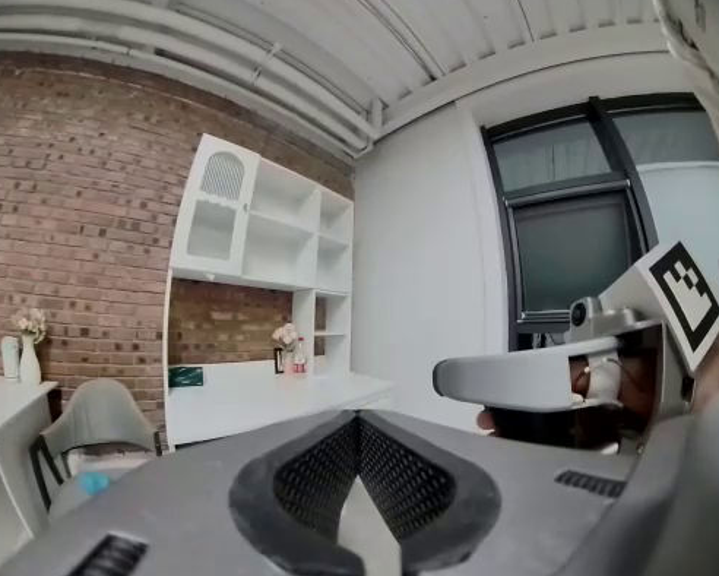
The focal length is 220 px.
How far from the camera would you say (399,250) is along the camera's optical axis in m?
1.58

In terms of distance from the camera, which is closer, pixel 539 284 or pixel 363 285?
pixel 539 284

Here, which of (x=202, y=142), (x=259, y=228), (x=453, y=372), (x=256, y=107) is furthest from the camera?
(x=256, y=107)

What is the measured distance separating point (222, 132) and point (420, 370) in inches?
79.87

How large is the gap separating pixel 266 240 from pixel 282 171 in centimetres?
42.3

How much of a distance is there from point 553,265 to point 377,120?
5.731ft

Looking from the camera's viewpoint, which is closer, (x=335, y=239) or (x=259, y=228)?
(x=259, y=228)

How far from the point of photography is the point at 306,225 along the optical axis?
1342mm

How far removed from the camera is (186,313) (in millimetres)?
971

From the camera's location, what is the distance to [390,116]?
65.22 inches

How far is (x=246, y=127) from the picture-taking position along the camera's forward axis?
1.26m

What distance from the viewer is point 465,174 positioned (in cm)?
129.5

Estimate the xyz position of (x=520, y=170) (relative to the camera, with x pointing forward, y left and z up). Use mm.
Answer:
(1350, -1226, 902)

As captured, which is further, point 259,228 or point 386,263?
point 386,263

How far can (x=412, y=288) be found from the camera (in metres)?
1.46

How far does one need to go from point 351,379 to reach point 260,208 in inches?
46.27

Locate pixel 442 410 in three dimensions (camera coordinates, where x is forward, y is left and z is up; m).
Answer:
(1.174, -0.500, -0.732)

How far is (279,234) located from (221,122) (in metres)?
0.92

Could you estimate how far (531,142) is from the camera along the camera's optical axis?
1287mm

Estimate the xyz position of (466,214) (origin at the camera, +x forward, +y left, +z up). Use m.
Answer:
(1.265, -0.669, 0.463)

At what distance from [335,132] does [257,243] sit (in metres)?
1.12

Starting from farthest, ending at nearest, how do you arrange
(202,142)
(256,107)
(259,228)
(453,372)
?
1. (256,107)
2. (259,228)
3. (202,142)
4. (453,372)

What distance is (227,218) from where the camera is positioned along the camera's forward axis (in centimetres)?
91.1
